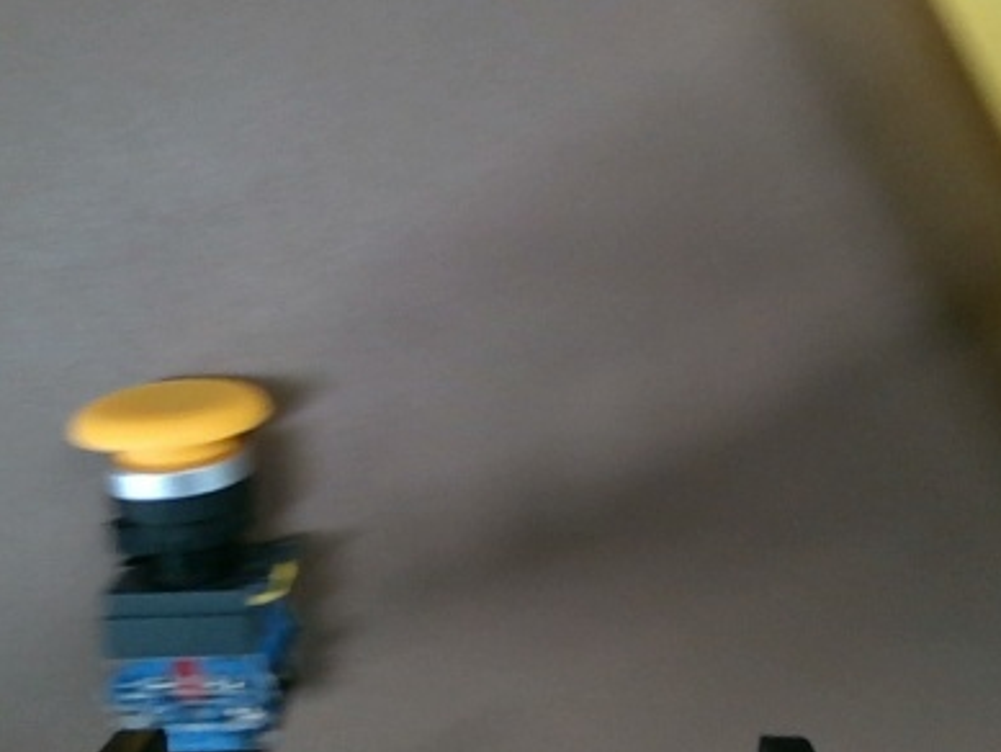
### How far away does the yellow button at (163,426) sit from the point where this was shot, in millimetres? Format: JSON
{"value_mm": 199}

